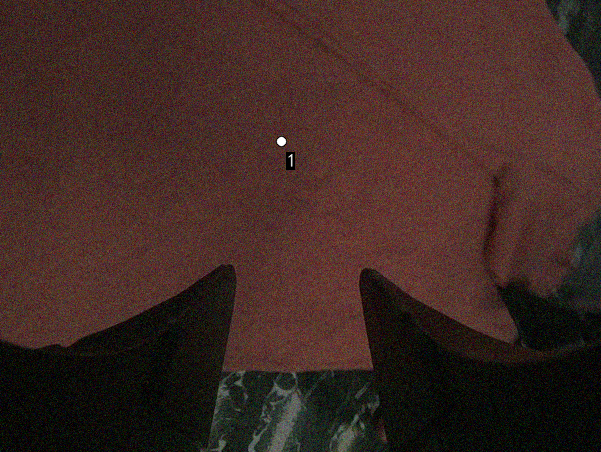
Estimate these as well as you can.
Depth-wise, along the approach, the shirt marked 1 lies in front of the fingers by one hundred nine millimetres.
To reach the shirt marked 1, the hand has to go left.
